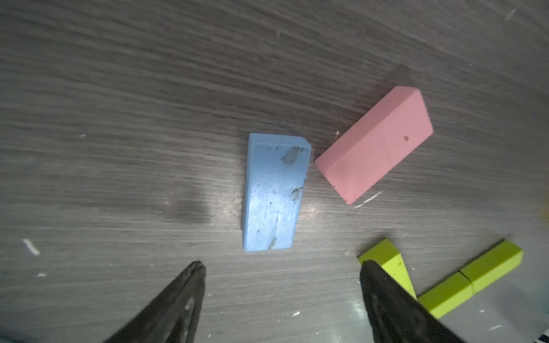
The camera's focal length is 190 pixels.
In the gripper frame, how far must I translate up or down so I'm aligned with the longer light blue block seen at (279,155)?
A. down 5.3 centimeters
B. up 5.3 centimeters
B. up 5.3 centimeters
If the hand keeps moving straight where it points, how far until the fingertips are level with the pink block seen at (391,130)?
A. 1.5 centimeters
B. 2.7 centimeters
B. 2.7 centimeters
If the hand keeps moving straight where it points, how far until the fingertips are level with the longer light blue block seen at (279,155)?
1.6 centimeters
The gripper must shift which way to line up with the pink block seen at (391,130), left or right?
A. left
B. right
B. right
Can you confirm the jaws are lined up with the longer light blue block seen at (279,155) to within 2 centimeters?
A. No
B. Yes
A. No
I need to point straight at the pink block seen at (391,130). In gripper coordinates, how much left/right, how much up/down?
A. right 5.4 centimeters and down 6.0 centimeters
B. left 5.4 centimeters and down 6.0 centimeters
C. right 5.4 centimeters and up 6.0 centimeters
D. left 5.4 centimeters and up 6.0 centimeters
C. right 5.4 centimeters and up 6.0 centimeters
